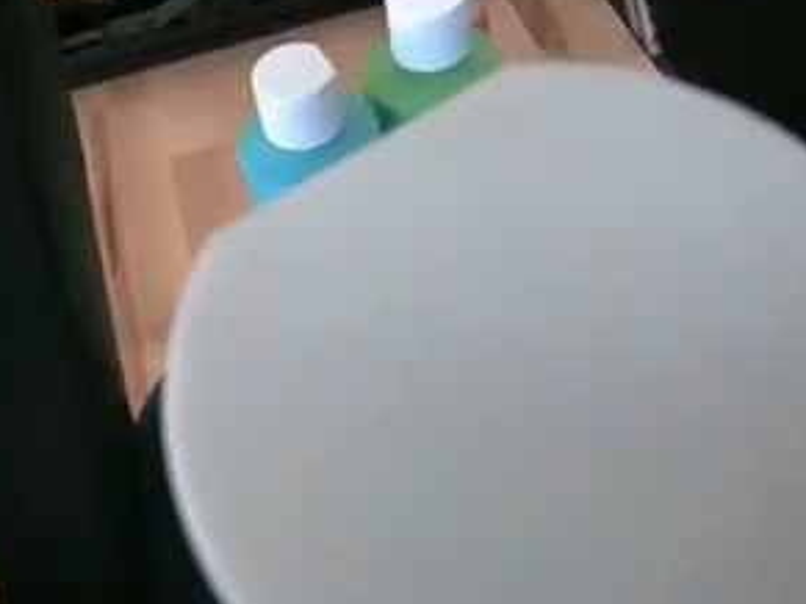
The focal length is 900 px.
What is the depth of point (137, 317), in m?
0.45
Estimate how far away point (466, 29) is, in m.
0.30
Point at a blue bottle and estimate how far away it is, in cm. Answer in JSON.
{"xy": [314, 123], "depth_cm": 28.2}
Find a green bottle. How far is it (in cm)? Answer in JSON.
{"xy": [439, 54], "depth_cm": 30.3}
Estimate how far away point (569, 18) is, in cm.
53.0
